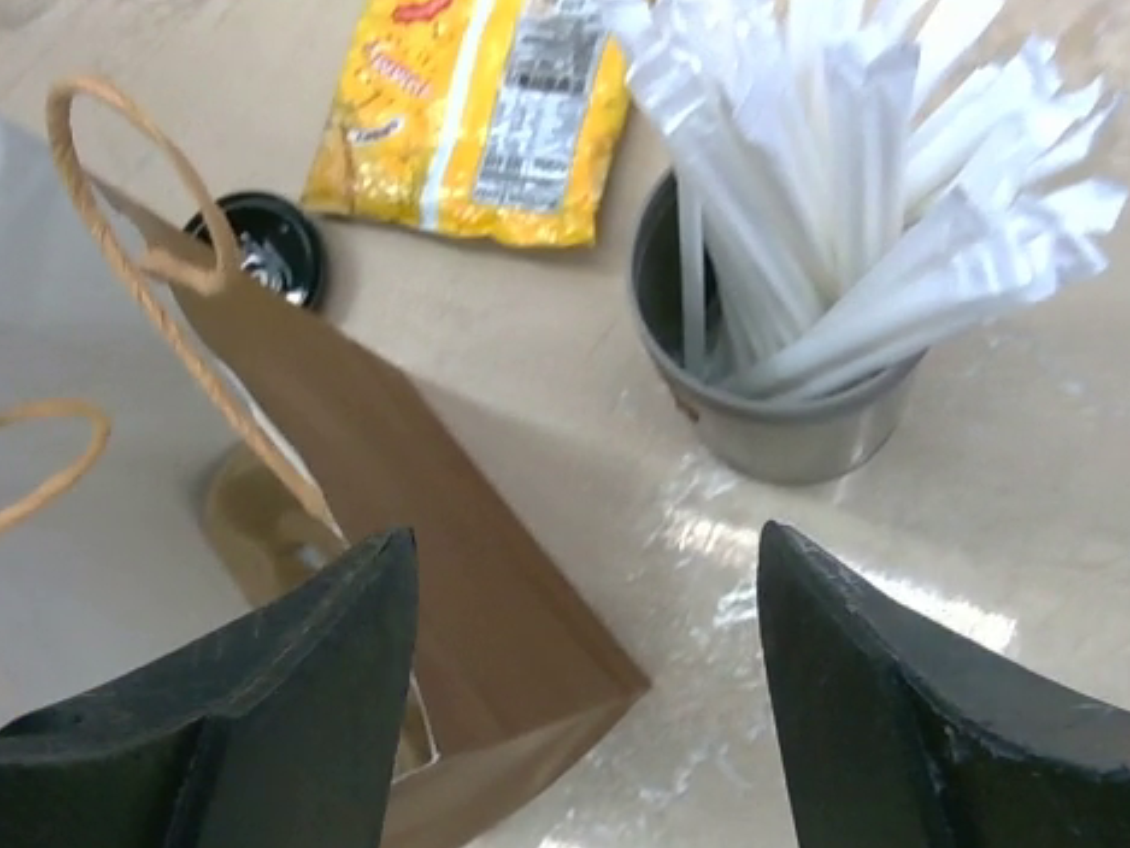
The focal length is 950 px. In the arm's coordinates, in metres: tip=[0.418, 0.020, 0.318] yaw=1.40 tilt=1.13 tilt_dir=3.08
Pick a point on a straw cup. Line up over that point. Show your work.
Straw cup: at (767, 355)
Going straight down, the gripper lands at: (732, 626)
Error right in the picture ≈ 0.024 m
Error up in the picture ≈ 0.096 m
Picture right, in the arm's axes = (cos(yaw), sin(yaw)) = (cos(1.40), sin(1.40)) = (0.170, 0.985)
Picture up, in the arm's axes = (-sin(yaw), cos(yaw)) = (-0.985, 0.170)
Move = error right × picture right + error up × picture up = 0.024 × (0.170, 0.985) + 0.096 × (-0.985, 0.170) = (-0.090, 0.040) m
New position = tip + move = (0.418, 0.020) + (-0.090, 0.040) = (0.328, 0.060) m
Distance to move = √((-0.090)² + 0.040²) = 0.098 m
Already lined up (within 0.02 m)? 0.098 ≥ 0.02, so no
